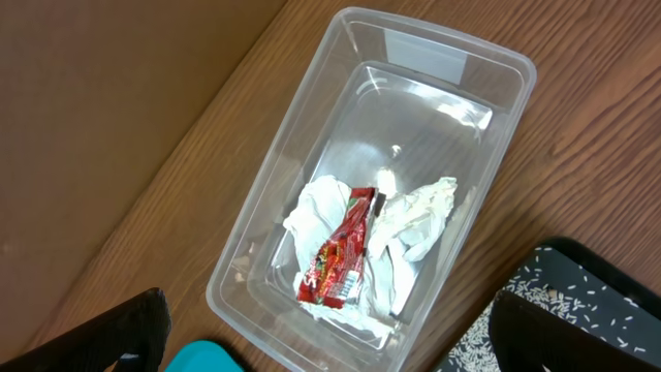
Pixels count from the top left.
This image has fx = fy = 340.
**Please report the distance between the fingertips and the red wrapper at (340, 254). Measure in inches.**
9.9in.

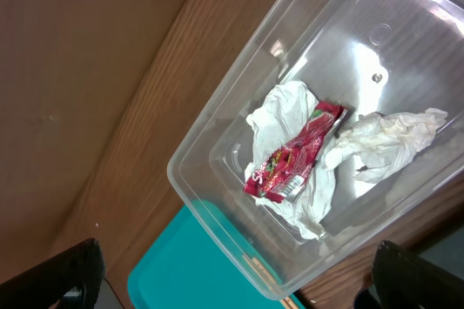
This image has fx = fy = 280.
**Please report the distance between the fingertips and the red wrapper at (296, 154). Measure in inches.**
8.8in.

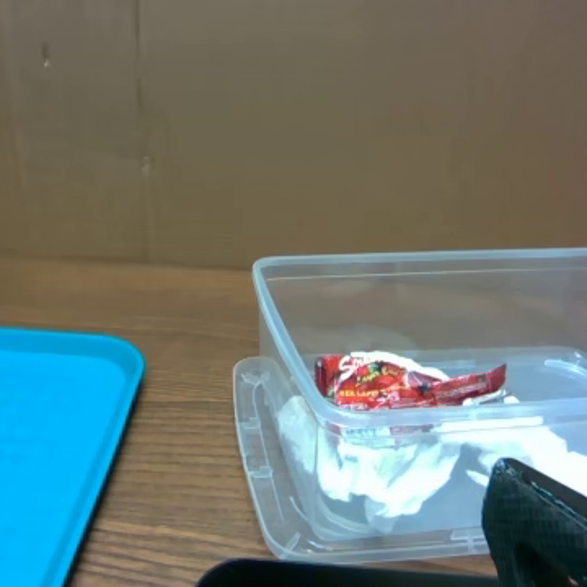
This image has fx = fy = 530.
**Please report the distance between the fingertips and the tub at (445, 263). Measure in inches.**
14.5in.

